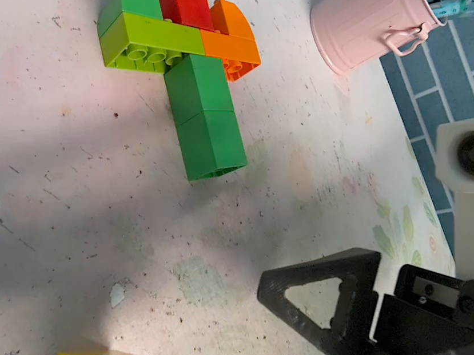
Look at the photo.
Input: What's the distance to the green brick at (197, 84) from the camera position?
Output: Estimated at 26.6 centimetres.
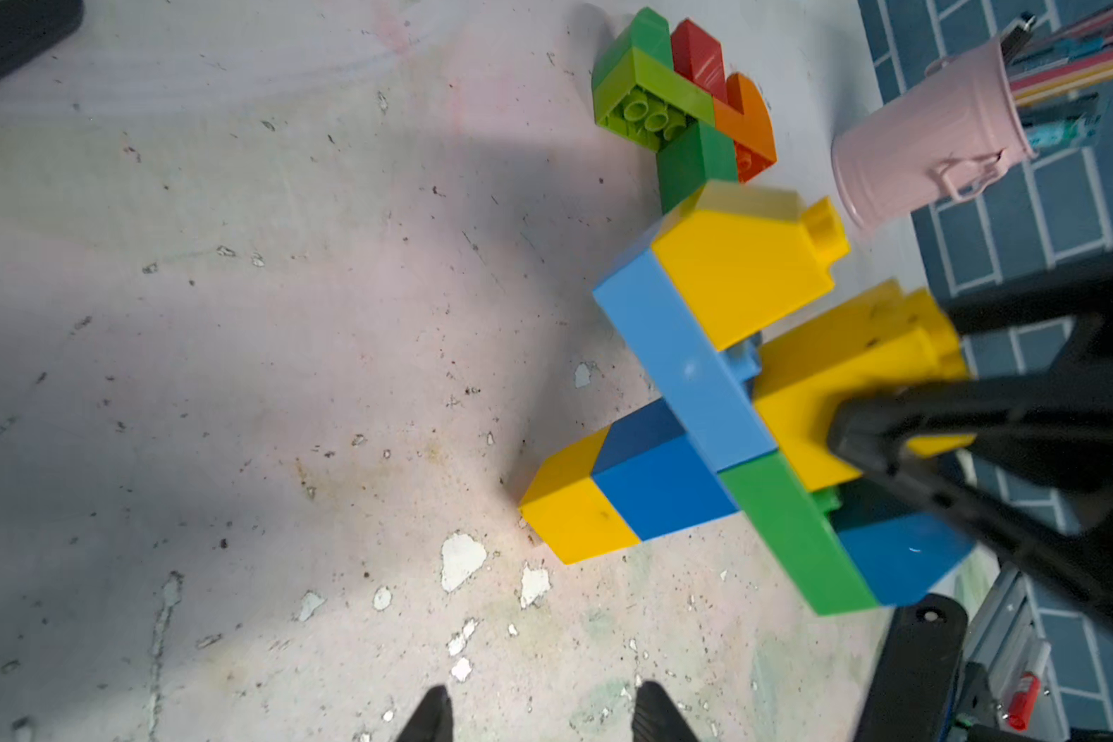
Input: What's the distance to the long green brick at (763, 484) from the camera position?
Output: Estimated at 13.6 centimetres.
